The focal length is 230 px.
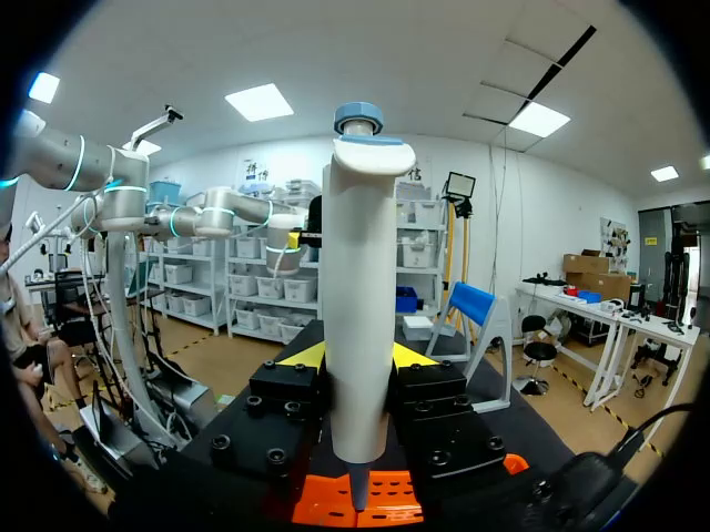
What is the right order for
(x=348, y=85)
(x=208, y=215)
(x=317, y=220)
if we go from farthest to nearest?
(x=348, y=85)
(x=208, y=215)
(x=317, y=220)

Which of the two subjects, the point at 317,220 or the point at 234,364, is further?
the point at 234,364

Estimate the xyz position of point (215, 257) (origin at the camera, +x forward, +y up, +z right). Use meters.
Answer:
(2.496, 0.014, -1.774)

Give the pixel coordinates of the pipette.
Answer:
(357,278)

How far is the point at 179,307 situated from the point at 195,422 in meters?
2.495

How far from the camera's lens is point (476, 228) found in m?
2.614

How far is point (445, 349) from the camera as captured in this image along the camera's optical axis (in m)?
0.769

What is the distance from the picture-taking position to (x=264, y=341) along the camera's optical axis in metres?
2.446

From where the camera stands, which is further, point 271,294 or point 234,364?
point 271,294

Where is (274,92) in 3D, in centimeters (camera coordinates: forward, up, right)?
(175.4, 162.6, -83.4)

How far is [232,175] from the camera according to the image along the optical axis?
290.2cm

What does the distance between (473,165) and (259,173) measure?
2860 millimetres

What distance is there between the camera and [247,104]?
188.4 cm

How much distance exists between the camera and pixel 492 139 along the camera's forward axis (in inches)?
94.70

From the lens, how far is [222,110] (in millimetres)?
1926

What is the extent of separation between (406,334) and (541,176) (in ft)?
10.866

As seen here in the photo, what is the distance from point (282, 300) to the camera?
232.5 cm

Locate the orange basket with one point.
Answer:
(383, 502)

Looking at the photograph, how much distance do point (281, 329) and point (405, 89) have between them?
264.8cm
